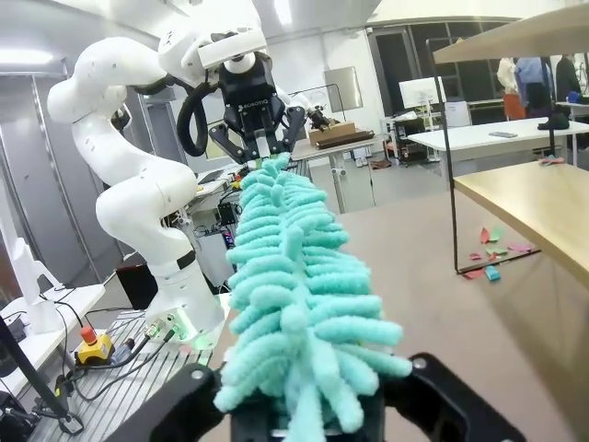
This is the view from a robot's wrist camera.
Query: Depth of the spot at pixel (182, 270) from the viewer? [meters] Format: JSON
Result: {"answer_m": 0.706}
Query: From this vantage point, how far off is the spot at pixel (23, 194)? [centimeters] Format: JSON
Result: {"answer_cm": 259.9}
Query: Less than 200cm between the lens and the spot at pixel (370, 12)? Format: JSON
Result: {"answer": false}
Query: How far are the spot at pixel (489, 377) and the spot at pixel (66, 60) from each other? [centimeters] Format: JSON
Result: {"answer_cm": 441.7}
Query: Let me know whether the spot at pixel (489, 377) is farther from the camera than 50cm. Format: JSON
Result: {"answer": false}
